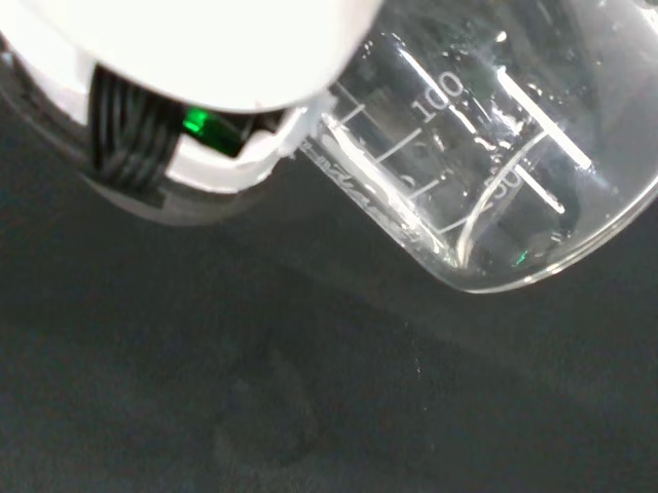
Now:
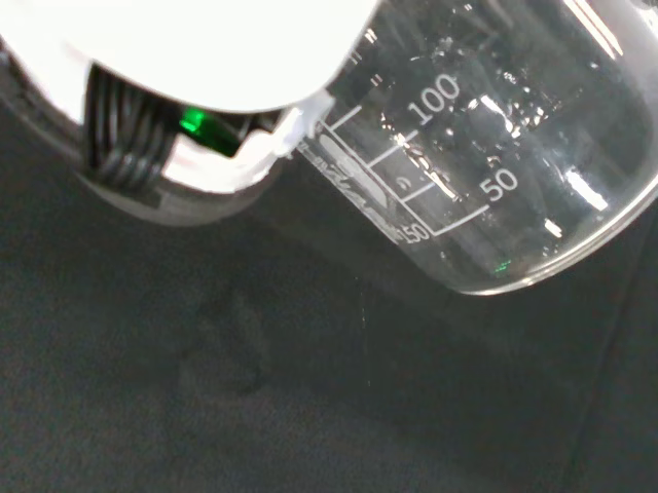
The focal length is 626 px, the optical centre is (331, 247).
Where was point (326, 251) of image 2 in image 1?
[368, 296]
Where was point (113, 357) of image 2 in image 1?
[140, 425]
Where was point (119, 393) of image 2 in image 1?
[148, 466]
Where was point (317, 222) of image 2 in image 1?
[355, 265]
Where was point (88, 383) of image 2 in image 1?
[114, 455]
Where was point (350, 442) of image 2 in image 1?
out of view
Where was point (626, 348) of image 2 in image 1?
out of view
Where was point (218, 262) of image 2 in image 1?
[250, 314]
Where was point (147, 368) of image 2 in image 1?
[178, 436]
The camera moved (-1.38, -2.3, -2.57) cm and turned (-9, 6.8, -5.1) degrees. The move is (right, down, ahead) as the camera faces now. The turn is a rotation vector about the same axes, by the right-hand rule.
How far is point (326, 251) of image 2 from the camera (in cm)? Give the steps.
Match in image 1: (368, 296)
Lens distortion: small
Without the rotation = (368, 296) rotated by (9, -6.8, 5.1) degrees = (293, 197)
Shift in y = 197 - 251 = -54 px
Pixels from centre = 197 - 247 = -50 px
Depth = (focal length × move down - pixels from centre × move ahead) / shift = (626 × (-2.3) - (-50) × (-2.57)) / (-54) = (-1439.8 - 128.5) / (-54) = -1568.3 / (-54) = 29.0 cm
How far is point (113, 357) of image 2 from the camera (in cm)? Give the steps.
Match in image 1: (140, 425)
Lens distortion: small
Without the rotation = (140, 425) rotated by (9, -6.8, 5.1) degrees = (51, 307)
Shift in x = 51 - 113 = -62 px
Pixels from centre = 51 - 331 = -280 px
Depth = (focal length × move right - pixels from centre × move ahead) / shift = (626 × (-1.38) - (-280) × (-2.57)) / (-62) = (-863.88 - 719.6) / (-62) = -1583.48 / (-62) = 25.5 cm
